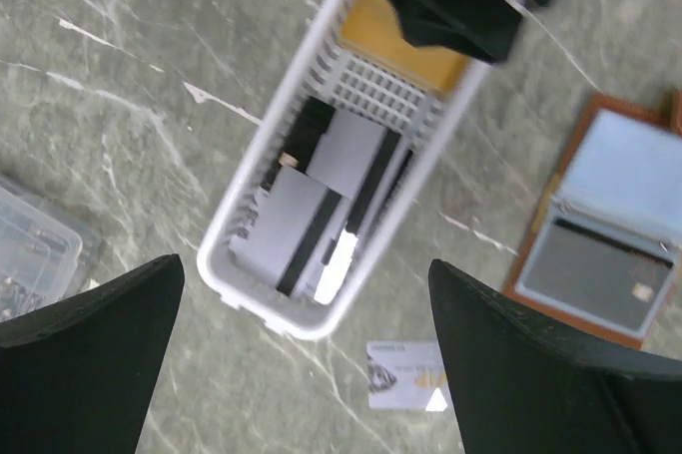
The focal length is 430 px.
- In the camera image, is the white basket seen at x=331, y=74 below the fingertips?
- No.
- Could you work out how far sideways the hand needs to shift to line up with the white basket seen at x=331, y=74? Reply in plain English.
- Relative to the jaws, the side-to-side position of the white basket is 1.0 cm to the right.
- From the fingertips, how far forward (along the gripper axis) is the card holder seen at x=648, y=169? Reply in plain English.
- The card holder seen at x=648, y=169 lies ahead of the gripper tips, along the gripper axis, by 12.3 cm.
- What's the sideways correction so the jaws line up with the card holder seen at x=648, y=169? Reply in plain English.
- With respect to the gripper tips, the lateral displacement of the card holder seen at x=648, y=169 is 21.9 cm to the right.
